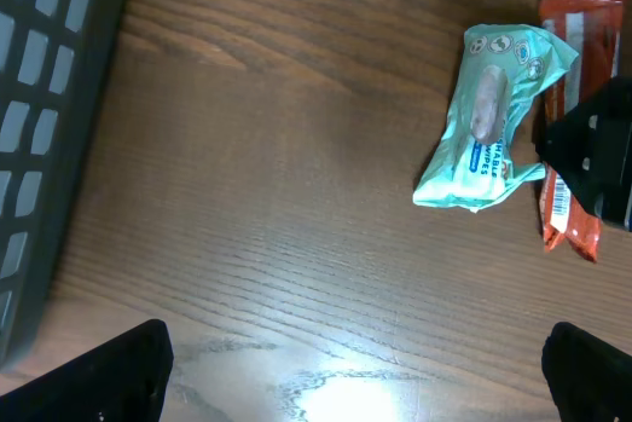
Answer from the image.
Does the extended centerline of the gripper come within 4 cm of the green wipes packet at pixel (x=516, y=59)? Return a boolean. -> false
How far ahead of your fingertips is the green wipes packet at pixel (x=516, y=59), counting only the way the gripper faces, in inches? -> 6.5
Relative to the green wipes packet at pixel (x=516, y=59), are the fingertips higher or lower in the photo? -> lower
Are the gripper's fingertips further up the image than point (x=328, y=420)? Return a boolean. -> true
